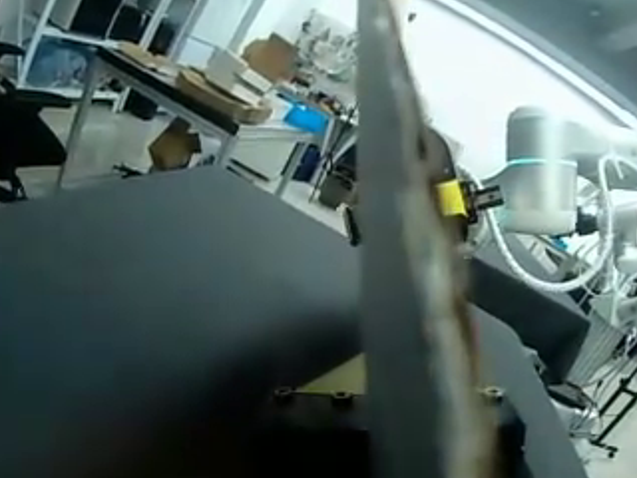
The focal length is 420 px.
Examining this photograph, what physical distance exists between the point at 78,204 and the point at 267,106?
1.265m

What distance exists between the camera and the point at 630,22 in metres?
2.641

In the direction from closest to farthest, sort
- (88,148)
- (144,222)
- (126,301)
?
1. (126,301)
2. (144,222)
3. (88,148)

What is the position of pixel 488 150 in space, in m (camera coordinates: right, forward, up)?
(1.934, 4.446, 1.008)

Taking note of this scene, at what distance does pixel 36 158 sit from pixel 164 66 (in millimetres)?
663

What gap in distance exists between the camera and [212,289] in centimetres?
43.5

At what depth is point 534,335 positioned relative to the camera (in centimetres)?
120.9

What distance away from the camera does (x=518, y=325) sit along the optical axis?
1.212 metres

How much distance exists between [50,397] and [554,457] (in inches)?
19.87

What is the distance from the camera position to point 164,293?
1.266ft

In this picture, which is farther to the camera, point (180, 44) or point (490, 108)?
point (490, 108)

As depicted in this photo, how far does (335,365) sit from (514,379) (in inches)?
12.44

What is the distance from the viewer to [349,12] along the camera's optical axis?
4.408 m

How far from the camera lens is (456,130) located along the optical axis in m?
4.468

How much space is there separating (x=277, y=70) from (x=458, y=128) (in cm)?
352.6

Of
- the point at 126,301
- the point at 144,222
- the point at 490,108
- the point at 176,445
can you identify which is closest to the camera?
the point at 176,445

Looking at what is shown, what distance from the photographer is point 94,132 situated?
2628 millimetres

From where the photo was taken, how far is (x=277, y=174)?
3.924 metres

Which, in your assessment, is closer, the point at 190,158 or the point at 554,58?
the point at 190,158

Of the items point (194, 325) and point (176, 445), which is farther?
point (194, 325)

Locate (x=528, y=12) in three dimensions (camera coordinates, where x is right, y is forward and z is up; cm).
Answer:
(219.2, 362.1, 243.6)

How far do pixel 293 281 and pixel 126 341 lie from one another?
0.879ft

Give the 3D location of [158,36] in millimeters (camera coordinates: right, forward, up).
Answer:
(-1496, 3243, 1737)
